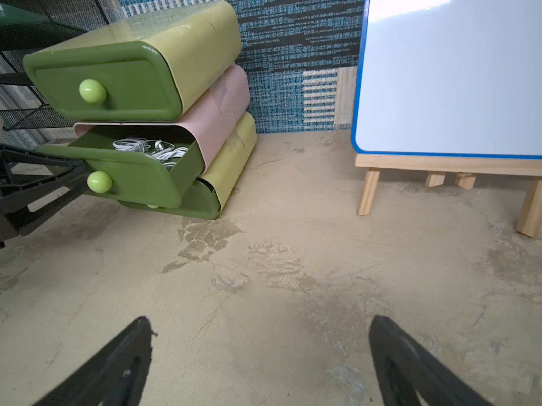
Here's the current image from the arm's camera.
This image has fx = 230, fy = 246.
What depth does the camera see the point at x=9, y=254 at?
35.7 cm
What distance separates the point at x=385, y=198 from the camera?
35.1 cm
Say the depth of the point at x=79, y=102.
27.0 cm
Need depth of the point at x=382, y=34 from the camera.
24.7 cm
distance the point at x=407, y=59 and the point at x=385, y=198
17.3 cm
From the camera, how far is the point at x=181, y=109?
24.7 cm
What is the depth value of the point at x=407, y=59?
24.9 cm
